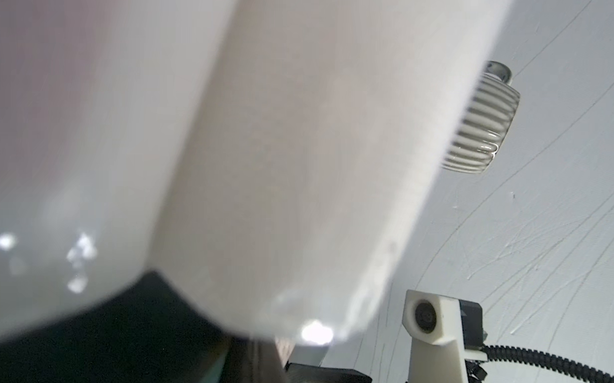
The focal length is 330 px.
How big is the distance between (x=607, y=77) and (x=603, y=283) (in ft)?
0.902

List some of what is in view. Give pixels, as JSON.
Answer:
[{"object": "ribbed cup", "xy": [483, 120]}]

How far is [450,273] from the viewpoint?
0.607m

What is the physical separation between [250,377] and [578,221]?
62.7cm

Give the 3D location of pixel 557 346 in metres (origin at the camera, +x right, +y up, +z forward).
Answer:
(0.350, -0.204, 0.568)

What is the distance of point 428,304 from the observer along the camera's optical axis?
27.2 cm

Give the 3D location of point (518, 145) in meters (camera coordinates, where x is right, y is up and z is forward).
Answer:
(0.320, 0.070, 0.574)

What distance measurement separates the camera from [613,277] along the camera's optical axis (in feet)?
1.809

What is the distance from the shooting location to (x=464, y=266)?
1.969 feet

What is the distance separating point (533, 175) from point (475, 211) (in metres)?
0.093

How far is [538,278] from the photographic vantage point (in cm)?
57.4

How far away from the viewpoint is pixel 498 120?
0.370m

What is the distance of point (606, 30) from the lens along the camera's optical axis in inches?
21.54

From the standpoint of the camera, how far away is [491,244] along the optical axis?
1.933ft

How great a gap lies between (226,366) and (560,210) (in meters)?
0.621
